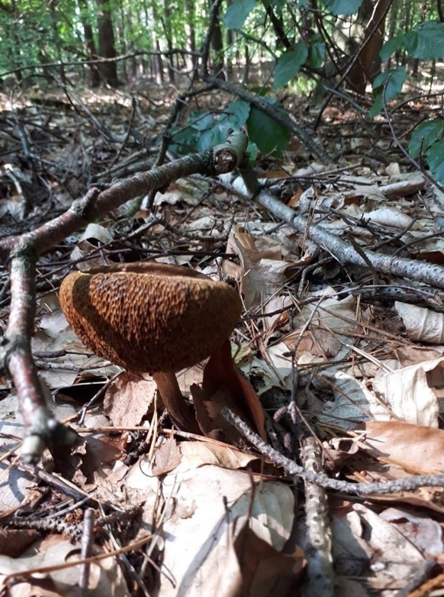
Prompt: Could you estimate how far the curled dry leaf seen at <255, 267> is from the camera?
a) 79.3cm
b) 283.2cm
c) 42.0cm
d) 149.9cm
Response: c) 42.0cm

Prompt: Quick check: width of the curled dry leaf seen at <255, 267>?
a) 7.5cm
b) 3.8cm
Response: b) 3.8cm

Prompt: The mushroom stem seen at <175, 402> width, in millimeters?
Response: 10mm

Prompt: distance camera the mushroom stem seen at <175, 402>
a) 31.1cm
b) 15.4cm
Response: a) 31.1cm

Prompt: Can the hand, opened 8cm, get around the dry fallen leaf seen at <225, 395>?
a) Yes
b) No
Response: a) Yes

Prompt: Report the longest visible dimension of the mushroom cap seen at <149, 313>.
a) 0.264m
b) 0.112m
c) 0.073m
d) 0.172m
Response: c) 0.073m

